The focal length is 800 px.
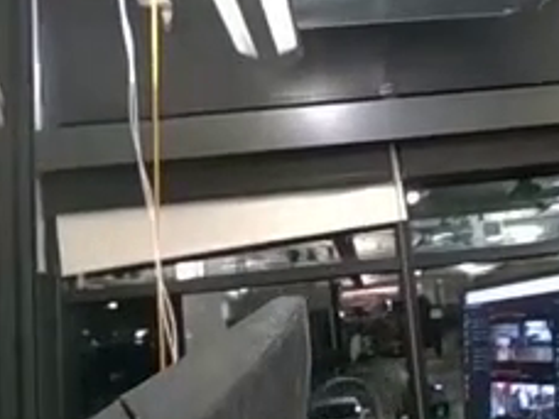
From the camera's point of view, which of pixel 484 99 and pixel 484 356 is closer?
pixel 484 356

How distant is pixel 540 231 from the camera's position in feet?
11.648

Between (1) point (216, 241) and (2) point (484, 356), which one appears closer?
(2) point (484, 356)

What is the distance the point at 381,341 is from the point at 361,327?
0.111m

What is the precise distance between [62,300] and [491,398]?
2578 mm

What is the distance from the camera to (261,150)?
11.887ft

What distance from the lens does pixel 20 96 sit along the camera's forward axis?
0.769 m

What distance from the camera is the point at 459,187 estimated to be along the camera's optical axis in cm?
361.8

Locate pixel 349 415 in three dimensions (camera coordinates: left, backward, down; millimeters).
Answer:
(-323, -3577, 920)

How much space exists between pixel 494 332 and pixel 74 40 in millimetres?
2811

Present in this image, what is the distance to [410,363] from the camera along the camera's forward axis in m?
3.553

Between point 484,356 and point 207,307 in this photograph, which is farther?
point 207,307

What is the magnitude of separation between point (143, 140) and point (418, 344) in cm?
151.6

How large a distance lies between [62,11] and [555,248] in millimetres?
2502

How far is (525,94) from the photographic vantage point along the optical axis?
3.481 metres

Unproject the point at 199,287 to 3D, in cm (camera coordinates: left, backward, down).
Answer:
(33.7, -372.8, 35.2)

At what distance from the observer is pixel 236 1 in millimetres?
2206

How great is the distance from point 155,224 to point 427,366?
1.375 metres

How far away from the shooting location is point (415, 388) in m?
3.533

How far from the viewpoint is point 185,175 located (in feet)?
12.206

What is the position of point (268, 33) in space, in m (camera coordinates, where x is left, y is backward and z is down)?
(0.024, -2.442, -0.535)
